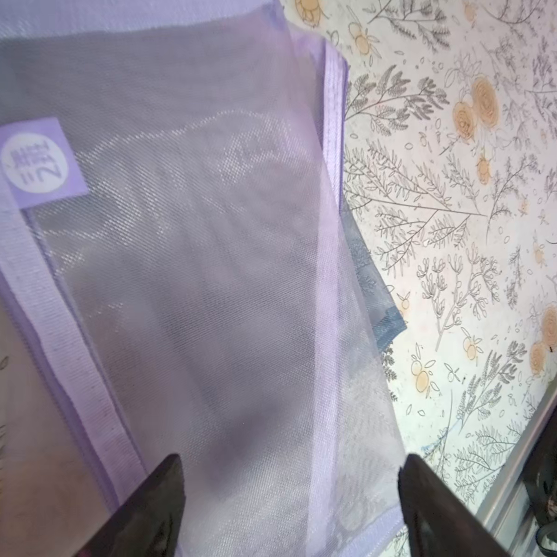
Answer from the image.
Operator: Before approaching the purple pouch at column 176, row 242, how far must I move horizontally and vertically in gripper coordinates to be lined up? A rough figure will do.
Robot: Left by 5cm, up by 5cm
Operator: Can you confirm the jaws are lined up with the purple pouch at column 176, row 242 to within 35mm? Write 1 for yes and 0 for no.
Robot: 0
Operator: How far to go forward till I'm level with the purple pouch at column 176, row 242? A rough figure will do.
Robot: About 5cm
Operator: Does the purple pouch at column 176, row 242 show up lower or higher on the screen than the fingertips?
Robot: Higher
